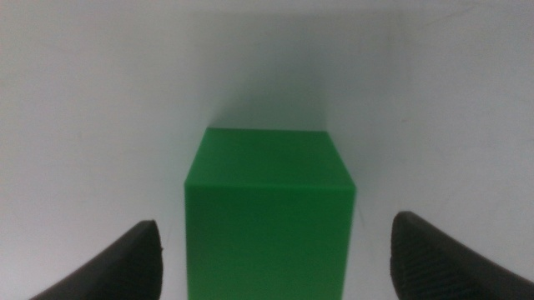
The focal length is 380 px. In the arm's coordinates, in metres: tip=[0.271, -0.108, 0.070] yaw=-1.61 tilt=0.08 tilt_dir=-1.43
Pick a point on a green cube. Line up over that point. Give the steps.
Green cube: pixel (269, 212)
Going straight down, the gripper lands at: (279, 248)
Error right in the image ≈ -0.003 m
Error up in the image ≈ 0.015 m
Image right, in the arm's axes = (cos(yaw), sin(yaw)) = (cos(-1.61), sin(-1.61)) = (-0.039, -0.999)
Image up, in the arm's axes = (-sin(yaw), cos(yaw)) = (0.999, -0.039)
Move = error right * image right + error up * image up = -0.003 * (-0.039, -0.999) + 0.015 * (0.999, -0.039) = (0.015, 0.002) m
New position = tip + move = (0.271, -0.108) + (0.015, 0.002) = (0.286, -0.106) m
Length of the move = sqrt(0.015^2 + 0.002^2) = 0.015 m
Lined up before moving (within 0.02 m)? 0.015 < 0.02, so yes
